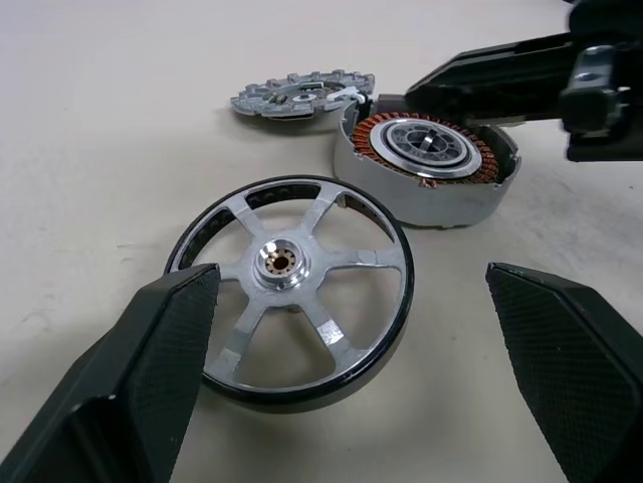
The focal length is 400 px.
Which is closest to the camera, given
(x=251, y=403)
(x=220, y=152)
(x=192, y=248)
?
(x=251, y=403)

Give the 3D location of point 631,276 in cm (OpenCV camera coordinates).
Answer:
(14.0, 1.5, 17.6)

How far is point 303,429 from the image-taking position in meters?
0.12

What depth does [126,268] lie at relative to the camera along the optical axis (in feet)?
0.49

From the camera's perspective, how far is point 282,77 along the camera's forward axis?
285 mm

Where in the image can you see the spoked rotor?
[292,288]

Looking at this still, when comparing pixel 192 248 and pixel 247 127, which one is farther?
pixel 247 127

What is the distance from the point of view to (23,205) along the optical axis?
16.6cm

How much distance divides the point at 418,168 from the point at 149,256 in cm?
12.1

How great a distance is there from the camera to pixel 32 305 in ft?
0.44

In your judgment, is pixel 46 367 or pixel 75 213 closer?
pixel 46 367

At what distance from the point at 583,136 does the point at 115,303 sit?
0.18 meters

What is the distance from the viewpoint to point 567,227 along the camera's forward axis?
0.20 metres

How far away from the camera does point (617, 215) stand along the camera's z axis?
207 mm

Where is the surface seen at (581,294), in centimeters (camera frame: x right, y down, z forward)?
(4.9, 1.0, 7.4)

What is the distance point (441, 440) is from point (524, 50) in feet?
0.48

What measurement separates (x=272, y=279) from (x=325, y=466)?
0.177 ft

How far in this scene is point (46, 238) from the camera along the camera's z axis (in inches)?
6.09
